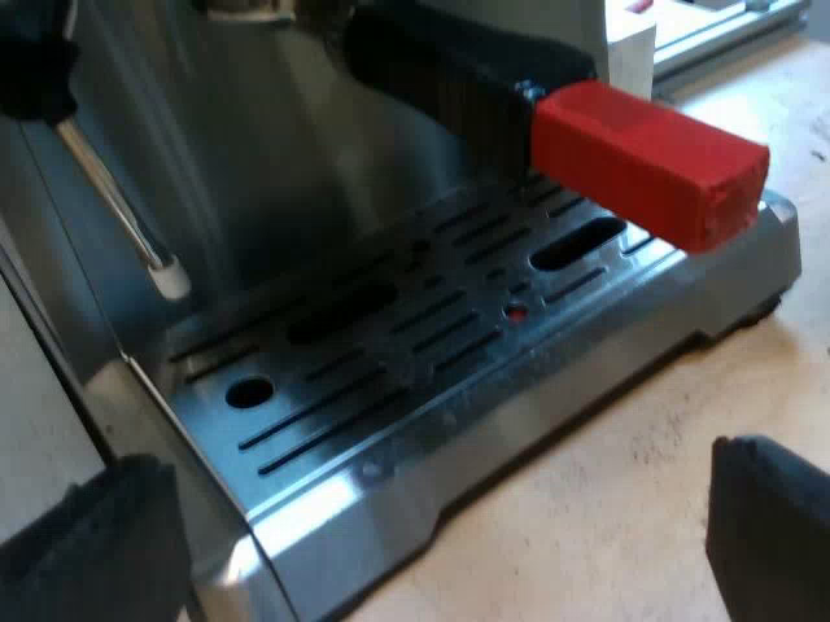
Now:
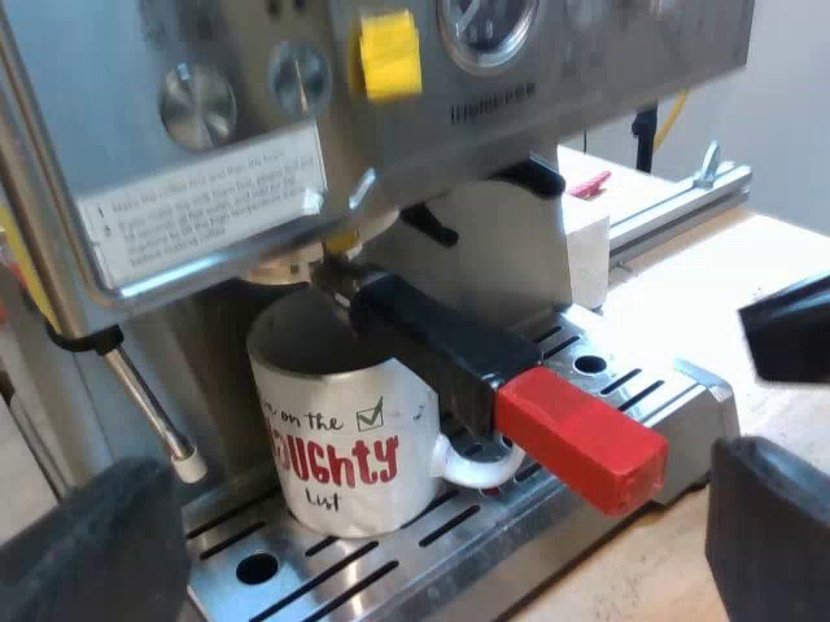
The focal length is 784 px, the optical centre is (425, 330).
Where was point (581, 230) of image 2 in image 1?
[623, 40]
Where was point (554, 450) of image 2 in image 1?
[612, 171]
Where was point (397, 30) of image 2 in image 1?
out of view
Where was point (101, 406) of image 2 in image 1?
[58, 201]
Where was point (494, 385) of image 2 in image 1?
[531, 96]
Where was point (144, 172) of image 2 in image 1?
out of view
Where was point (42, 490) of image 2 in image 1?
[11, 318]
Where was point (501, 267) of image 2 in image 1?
hidden
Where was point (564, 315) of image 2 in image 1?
hidden
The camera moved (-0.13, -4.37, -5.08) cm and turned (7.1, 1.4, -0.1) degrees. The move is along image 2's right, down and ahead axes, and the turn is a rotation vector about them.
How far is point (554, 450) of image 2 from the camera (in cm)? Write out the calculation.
In image 1: (612, 171)
Lens distortion: small
Corrected for the turn = (612, 171) rotated by (-7.1, -1.4, 0.1) degrees = (589, 271)
Parallax in y = 271 − 450 = -179 px
Pixels from centre = 271 − 330 = -59 px
Depth = (focal length × move down − pixels from centre × move ahead) ÷ parallax = (784 × (-4.37) − (-59) × (-5.08)) ÷ (-179) = (-3426.08 − 299.72) ÷ (-179) = -3725.8 ÷ (-179) = 20.8 cm
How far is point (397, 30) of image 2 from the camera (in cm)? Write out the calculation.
In image 1: out of view, so can't triangulate
Depth by eye ≈ 23.2 cm
